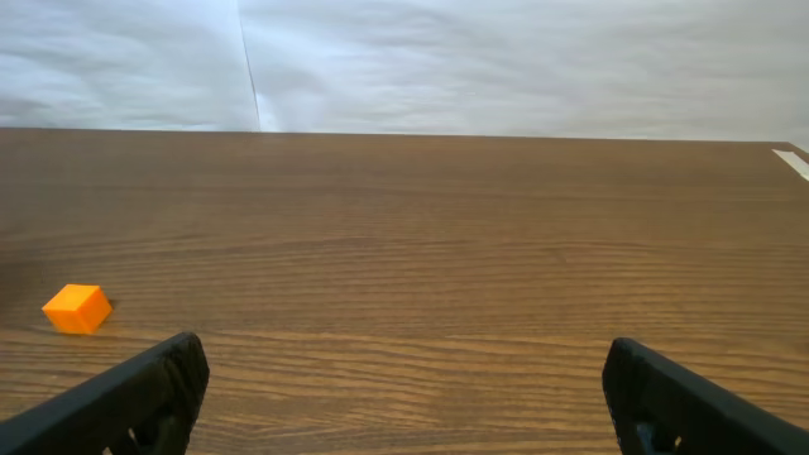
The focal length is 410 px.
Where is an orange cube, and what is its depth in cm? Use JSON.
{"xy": [77, 309], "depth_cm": 29.8}
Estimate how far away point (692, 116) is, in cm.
58.2
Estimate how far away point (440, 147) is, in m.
0.58
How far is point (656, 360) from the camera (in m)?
0.08
